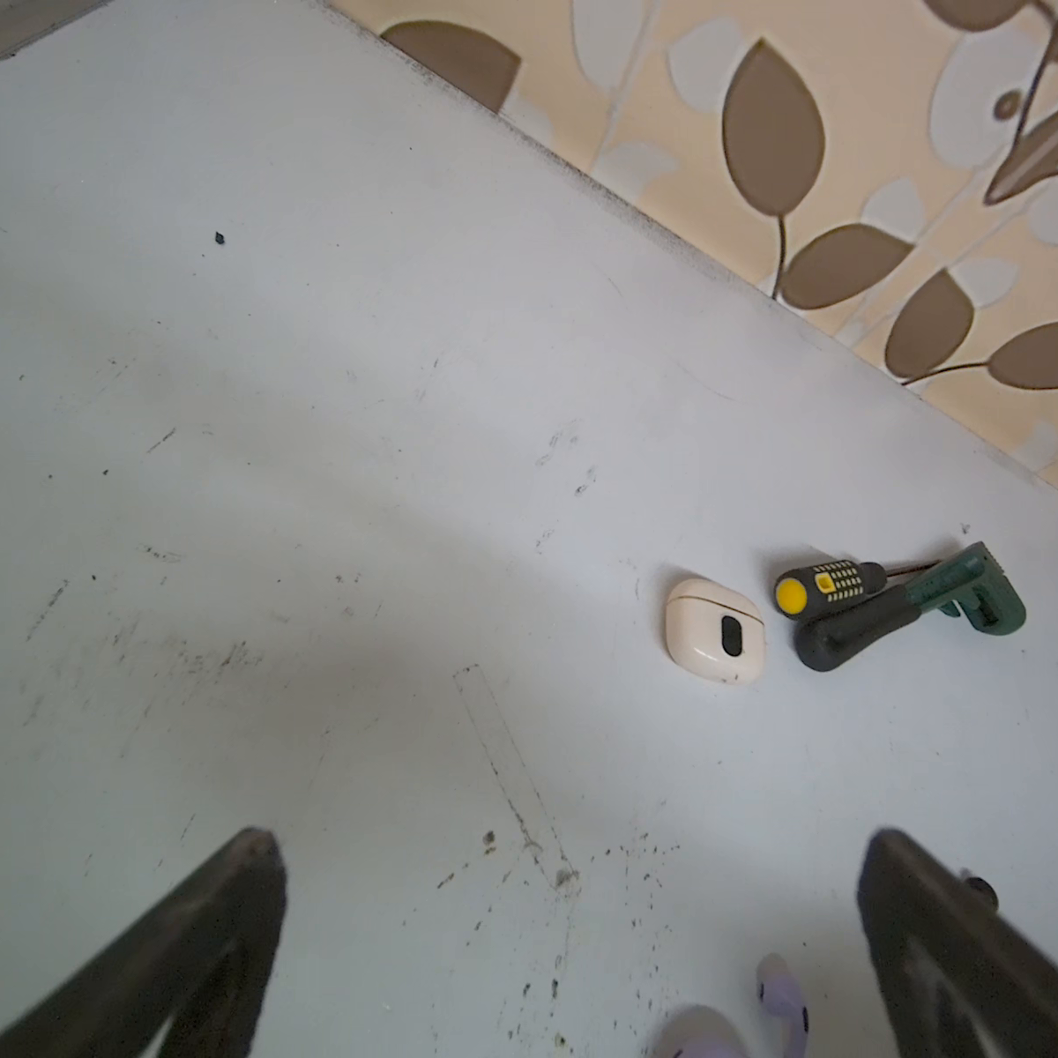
**distance from the lilac earbud at (778, 989) to the cream-white charging case at (713, 622)?**
13.8 centimetres

**How about the cream-white charging case, does it exceed 2 centimetres across? Write 1 for yes and 0 for no.**
1

**Find the distance between the cream-white charging case and the camera.**
28.3 centimetres

**What's the camera's distance to the lilac earbud at (778, 989)?**
23.4 centimetres

